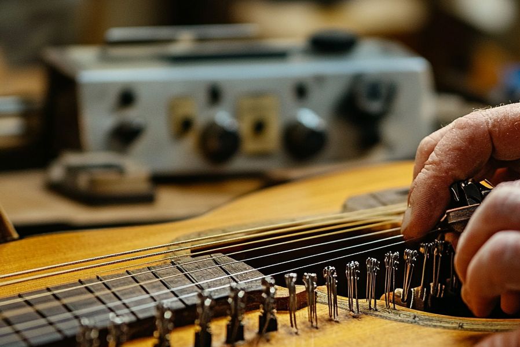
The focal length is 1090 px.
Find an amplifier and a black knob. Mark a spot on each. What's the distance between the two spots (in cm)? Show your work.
Amplifier: at (238, 103), depth ≈ 88.6 cm
Black knob: at (369, 106), depth ≈ 91.5 cm
Gap across the image ≈ 10.6 cm
Depth gap = 91.5 - 88.6 = 2.9 cm
Distance = sqrt(gap across the image^2 + depth gap^2) = sqrt(10.6^2 + 2.9^2) = 11.0 cm
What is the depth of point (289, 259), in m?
0.65
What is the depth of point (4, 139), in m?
0.94
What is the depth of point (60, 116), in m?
0.91
